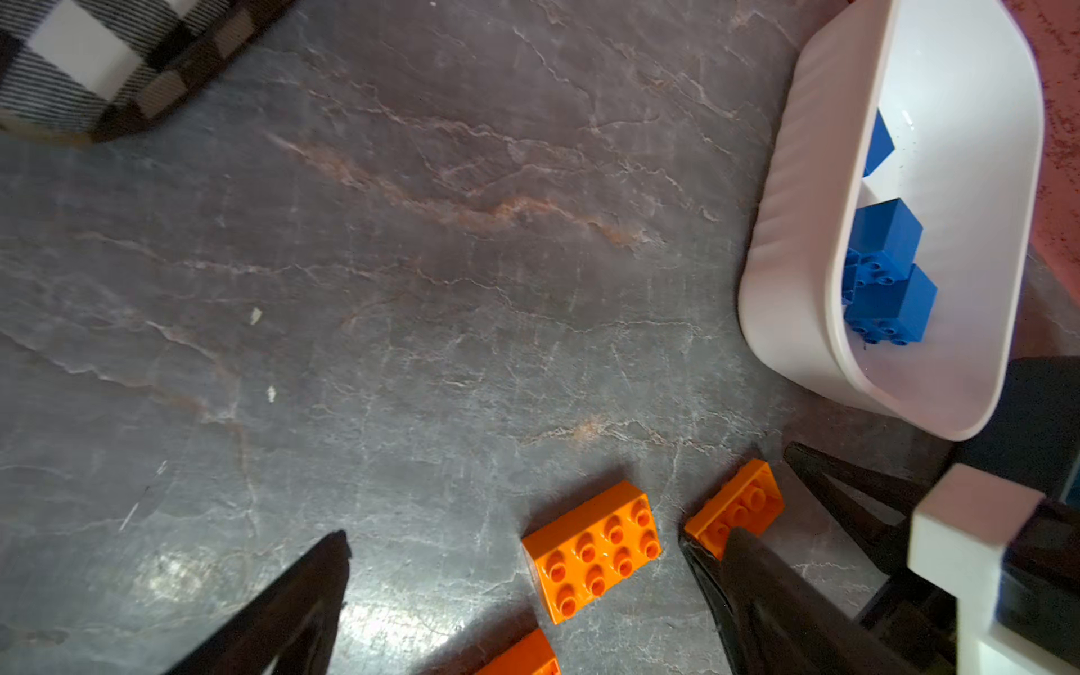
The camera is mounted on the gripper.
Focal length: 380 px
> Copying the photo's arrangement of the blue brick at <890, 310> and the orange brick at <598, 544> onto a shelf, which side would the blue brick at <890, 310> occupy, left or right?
Right
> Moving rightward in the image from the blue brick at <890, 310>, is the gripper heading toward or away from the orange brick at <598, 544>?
Away from
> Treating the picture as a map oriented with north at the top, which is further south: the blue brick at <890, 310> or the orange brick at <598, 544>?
The orange brick
